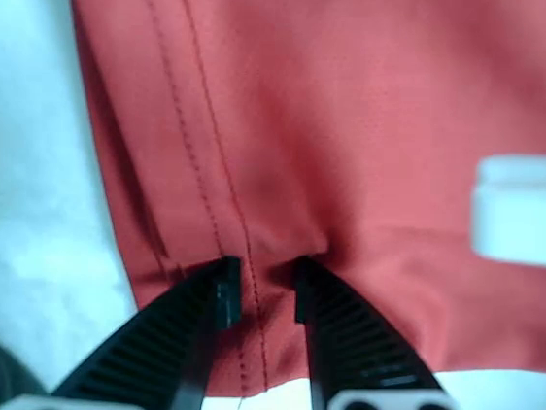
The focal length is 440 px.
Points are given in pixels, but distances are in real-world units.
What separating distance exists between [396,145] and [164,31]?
0.06 meters

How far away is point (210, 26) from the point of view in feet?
0.30

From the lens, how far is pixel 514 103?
0.11m

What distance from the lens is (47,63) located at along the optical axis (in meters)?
0.09

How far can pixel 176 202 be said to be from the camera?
10.8cm

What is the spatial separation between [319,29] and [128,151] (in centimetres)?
5.2

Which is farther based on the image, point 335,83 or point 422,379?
point 335,83

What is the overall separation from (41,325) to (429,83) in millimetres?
130

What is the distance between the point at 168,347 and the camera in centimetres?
8.9

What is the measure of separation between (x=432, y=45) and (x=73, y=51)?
81 mm

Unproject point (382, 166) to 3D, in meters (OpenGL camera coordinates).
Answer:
(0.028, 0.010, -0.112)

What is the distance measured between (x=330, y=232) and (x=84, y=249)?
0.07 metres

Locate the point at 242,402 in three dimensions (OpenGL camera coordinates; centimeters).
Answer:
(-1.1, -6.9, -15.3)

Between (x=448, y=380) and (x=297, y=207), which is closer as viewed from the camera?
(x=297, y=207)

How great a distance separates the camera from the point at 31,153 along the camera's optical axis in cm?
10.4

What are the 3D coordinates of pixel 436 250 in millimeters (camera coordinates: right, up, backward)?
(47, -13, -128)

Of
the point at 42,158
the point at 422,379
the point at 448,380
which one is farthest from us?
the point at 448,380

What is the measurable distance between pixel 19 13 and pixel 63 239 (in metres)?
0.06

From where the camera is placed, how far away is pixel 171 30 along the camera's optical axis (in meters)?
0.09

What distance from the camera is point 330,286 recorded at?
0.371 ft

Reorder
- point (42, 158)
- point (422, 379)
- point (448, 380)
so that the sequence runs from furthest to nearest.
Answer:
point (448, 380) → point (42, 158) → point (422, 379)

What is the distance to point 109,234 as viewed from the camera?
116 mm
